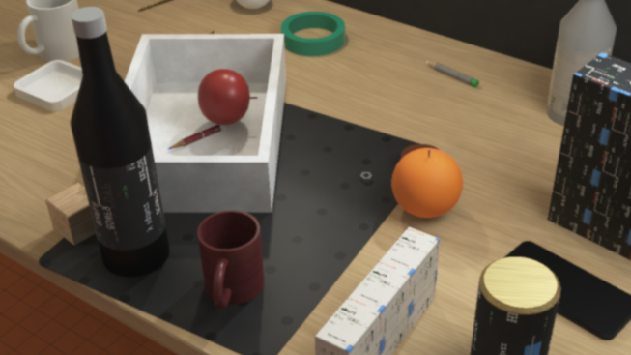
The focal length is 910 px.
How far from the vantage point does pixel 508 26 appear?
4.381 feet

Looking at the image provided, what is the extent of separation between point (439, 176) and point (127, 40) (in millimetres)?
633

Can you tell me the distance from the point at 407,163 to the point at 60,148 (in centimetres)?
47.2

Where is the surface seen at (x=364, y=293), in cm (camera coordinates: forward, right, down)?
(85.4, 4.7, 11.0)

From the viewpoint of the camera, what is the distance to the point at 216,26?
57.37 inches

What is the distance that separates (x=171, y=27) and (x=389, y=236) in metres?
0.604

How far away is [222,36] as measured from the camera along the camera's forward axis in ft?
4.184

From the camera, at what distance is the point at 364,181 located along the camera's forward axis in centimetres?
112.4

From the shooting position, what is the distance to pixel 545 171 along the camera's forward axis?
1.135 m

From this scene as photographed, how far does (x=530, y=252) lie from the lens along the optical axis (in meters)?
1.005

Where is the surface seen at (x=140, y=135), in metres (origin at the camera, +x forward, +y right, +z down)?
(0.911, -0.175, -0.042)

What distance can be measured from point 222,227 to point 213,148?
0.230 metres

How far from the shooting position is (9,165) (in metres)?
1.174

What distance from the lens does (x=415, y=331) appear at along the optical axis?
0.928 m

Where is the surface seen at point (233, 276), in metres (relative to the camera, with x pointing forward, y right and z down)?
(0.939, -0.085, 0.102)

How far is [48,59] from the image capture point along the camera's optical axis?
138.1 centimetres
